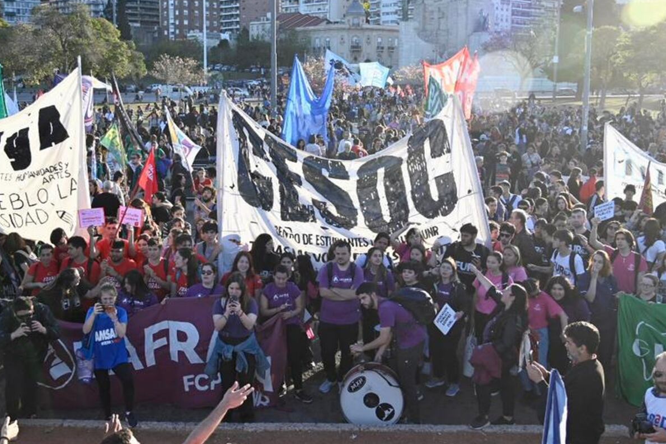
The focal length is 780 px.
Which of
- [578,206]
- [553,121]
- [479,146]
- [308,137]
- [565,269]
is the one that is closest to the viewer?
[565,269]

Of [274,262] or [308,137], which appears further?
[308,137]

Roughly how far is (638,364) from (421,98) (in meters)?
43.7

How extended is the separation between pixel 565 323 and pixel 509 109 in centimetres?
4016

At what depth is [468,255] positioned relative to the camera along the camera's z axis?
935 centimetres

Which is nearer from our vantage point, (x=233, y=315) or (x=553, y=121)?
(x=233, y=315)

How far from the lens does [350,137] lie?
84.7ft

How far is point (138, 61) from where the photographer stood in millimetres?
69847

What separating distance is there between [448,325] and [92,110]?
15.6 meters

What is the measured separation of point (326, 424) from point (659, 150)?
20.1 metres

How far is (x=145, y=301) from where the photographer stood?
8307 millimetres

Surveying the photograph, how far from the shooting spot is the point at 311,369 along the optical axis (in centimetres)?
923

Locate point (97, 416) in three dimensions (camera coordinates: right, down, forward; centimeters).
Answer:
(-245, 202, 805)

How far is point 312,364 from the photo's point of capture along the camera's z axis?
895 centimetres

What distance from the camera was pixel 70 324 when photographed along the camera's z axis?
315 inches

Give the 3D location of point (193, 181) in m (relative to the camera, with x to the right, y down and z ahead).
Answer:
(-2.87, -0.84, 15.96)

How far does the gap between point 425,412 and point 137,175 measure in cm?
1102

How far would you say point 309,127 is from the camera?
18.0 meters

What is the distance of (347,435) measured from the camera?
7.54 meters

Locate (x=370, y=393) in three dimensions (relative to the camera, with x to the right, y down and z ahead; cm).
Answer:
(35, 167, 772)

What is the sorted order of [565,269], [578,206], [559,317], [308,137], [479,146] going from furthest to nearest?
[479,146]
[308,137]
[578,206]
[565,269]
[559,317]

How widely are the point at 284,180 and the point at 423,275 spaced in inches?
88.6

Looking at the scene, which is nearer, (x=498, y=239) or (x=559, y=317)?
(x=559, y=317)
